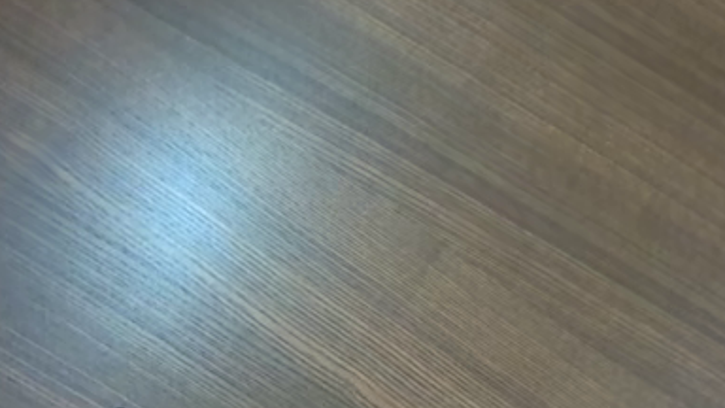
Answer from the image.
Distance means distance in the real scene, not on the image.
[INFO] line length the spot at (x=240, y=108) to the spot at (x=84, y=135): 8.7 centimetres.
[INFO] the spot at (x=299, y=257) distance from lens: 35.0 centimetres.
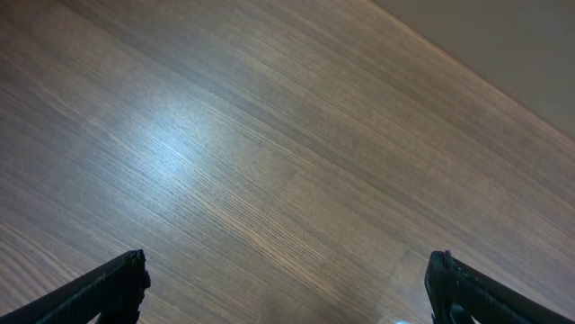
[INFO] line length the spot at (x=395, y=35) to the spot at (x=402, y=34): 1.0 centimetres.
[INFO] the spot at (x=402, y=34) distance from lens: 43.4 centimetres.
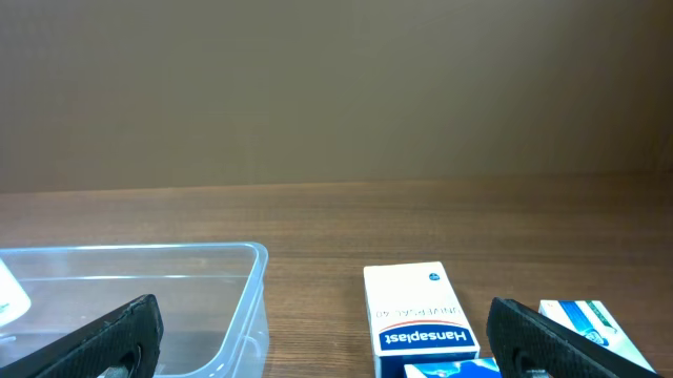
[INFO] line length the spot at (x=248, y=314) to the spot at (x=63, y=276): 21.1 centimetres.
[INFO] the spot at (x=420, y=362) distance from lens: 25.9 centimetres.
